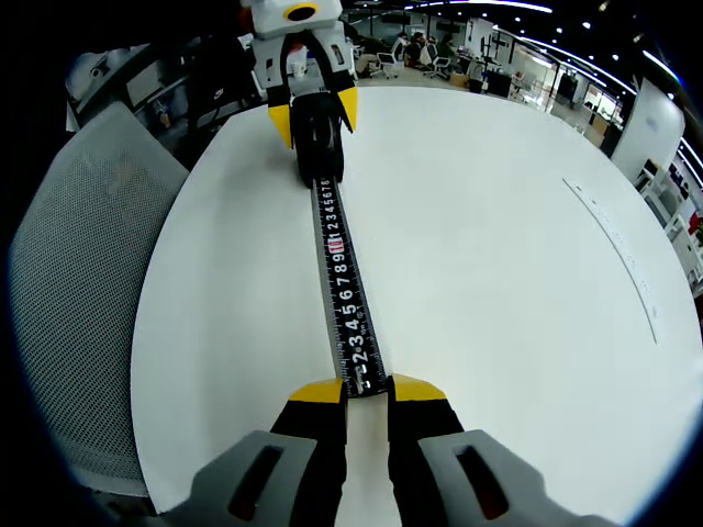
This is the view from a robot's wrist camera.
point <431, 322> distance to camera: 14.5 cm
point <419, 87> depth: 47.4 cm
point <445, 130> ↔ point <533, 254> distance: 24.6 cm
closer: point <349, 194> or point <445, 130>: point <349, 194>
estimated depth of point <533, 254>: 17.1 cm
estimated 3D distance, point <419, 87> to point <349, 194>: 52.6 cm
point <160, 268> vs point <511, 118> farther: point <511, 118>
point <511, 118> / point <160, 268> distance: 72.2 cm
